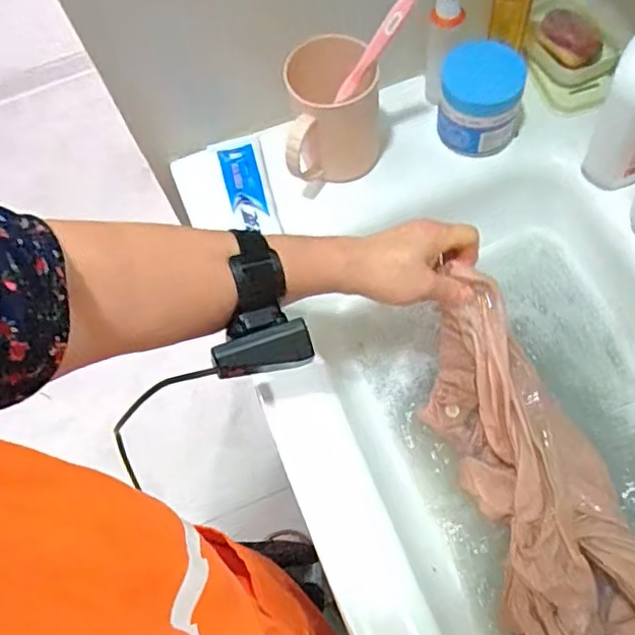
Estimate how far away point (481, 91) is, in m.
0.558
